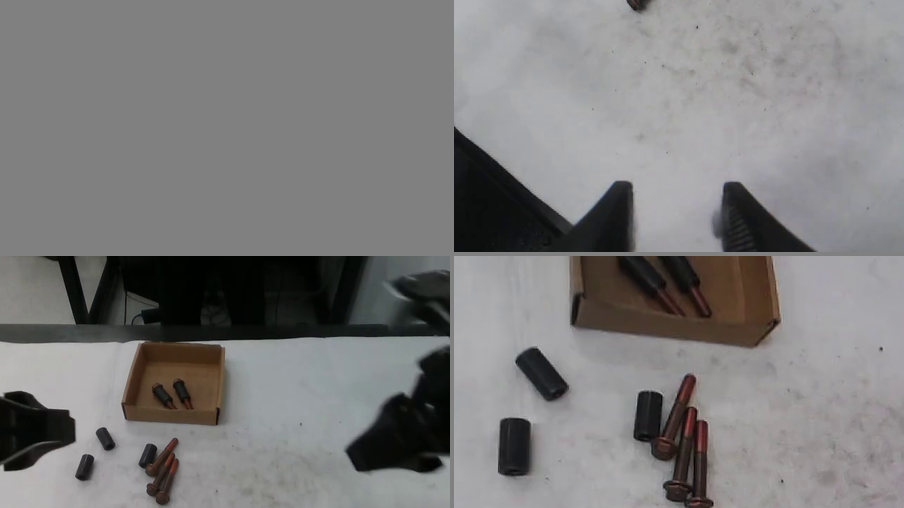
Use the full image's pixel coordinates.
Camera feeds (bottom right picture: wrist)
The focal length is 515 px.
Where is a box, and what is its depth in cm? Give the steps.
Pixel: (666, 326)
Endpoints: (570, 285), (775, 285)
Apparent span = 775 - 570 = 205 px
Real span ~ 15.6 cm
Depth = focal length * real span / apparent span = 515 * 15.6 / 205 = 39.2 cm
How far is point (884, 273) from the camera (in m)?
0.528
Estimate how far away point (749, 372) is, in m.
0.421
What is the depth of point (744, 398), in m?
0.411
